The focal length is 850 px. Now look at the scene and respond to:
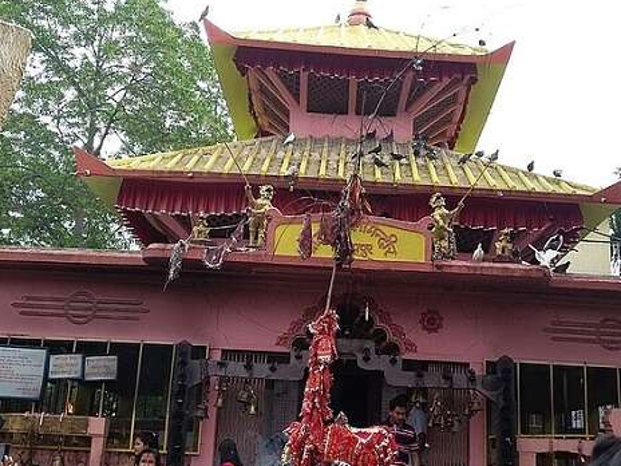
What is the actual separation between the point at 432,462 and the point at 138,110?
16.8 meters

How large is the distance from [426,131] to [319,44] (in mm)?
2882

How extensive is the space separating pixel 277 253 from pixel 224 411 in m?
2.06

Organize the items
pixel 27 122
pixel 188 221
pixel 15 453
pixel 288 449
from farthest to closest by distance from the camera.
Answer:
pixel 27 122 → pixel 188 221 → pixel 15 453 → pixel 288 449

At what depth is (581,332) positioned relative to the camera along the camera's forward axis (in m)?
10.0

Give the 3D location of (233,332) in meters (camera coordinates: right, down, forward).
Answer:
(-0.91, 1.18, 10.04)

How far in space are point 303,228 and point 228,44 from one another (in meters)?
4.16

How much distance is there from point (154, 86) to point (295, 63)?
42.1ft

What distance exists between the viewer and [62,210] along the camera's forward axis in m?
23.1

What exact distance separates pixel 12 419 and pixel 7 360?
2.25ft

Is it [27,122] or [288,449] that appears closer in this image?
[288,449]

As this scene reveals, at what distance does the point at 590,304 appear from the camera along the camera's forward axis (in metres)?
10.1

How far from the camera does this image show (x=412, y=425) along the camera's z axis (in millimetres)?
9351

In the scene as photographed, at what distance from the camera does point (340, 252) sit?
28.3 feet

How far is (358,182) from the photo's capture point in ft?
28.8

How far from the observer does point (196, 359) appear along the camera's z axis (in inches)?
376

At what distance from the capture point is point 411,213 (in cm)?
1108

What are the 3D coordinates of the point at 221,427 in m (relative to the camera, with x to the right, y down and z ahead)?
(-1.04, 2.27, 9.94)

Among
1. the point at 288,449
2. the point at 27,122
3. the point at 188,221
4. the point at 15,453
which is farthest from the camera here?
the point at 27,122

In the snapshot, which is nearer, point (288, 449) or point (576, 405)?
point (288, 449)

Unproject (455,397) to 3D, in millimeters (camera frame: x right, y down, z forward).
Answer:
(1686, 1902, 9792)

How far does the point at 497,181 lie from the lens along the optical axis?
1107cm

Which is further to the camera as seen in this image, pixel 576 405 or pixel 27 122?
pixel 27 122
